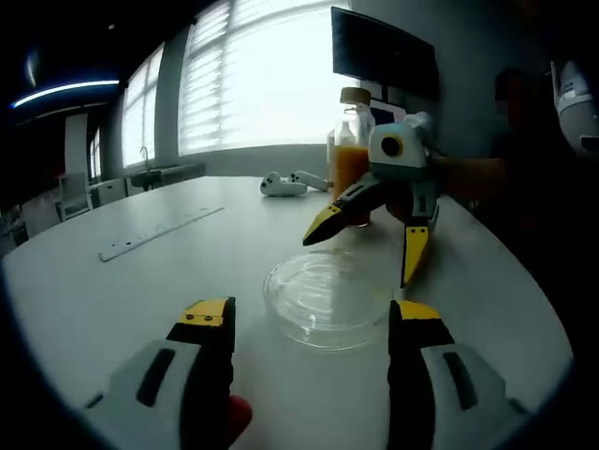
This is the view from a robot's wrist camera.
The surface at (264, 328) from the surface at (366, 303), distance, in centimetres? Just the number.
9.1
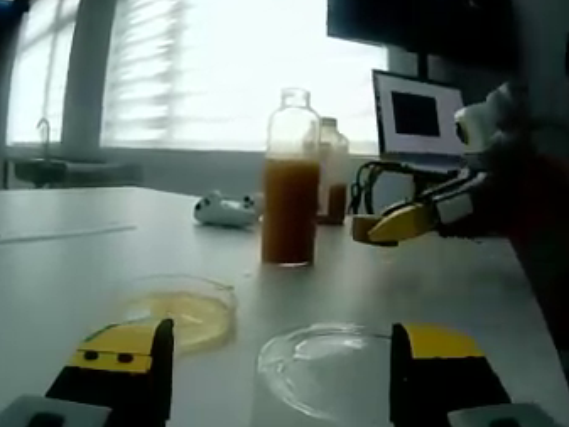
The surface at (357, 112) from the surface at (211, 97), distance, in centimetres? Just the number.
71.5
